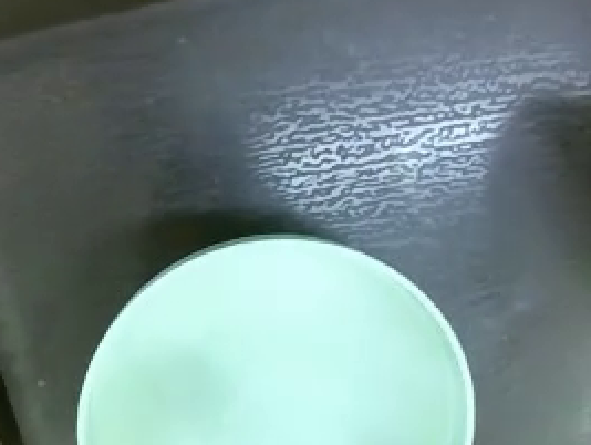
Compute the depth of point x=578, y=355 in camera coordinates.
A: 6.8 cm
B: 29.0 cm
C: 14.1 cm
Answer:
B
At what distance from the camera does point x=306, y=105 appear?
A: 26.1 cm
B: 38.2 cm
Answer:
A
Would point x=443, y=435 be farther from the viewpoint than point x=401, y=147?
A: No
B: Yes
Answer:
A
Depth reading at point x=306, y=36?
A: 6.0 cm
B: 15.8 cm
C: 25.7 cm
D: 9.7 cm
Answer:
C
